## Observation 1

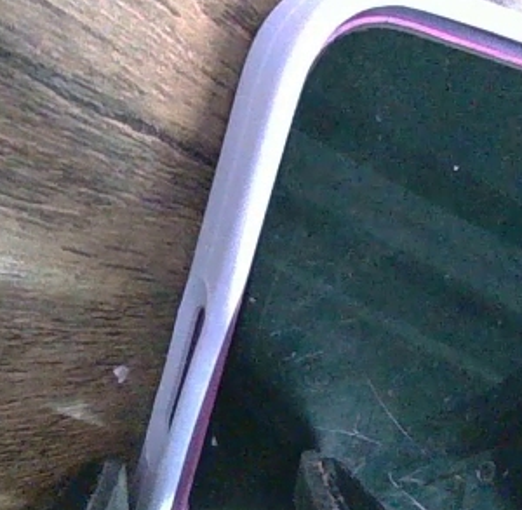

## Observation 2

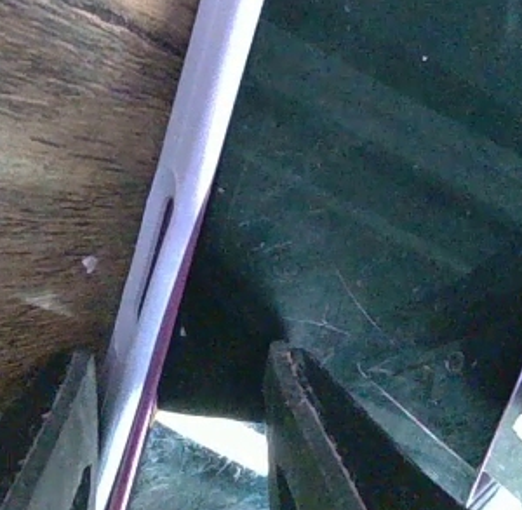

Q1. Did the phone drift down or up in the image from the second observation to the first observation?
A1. Down.

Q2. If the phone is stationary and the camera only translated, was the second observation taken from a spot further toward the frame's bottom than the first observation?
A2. Yes.

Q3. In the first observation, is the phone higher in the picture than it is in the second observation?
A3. No.

